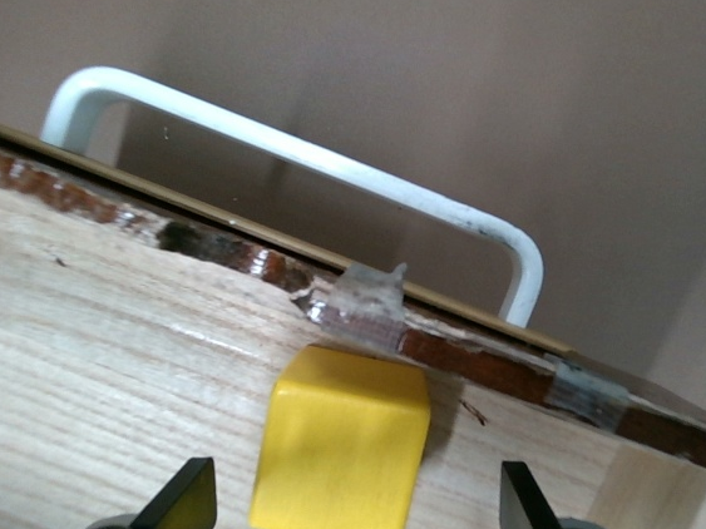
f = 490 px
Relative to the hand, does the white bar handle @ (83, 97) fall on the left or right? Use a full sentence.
Relative to my fingers, the white bar handle @ (83, 97) is on my left.
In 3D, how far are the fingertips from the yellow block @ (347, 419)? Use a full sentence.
Measured at the fingertips, my distance to the yellow block @ (347, 419) is 30 millimetres.
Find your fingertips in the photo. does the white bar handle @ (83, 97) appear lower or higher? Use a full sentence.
In the photo, the white bar handle @ (83, 97) appears higher than the fingertips.
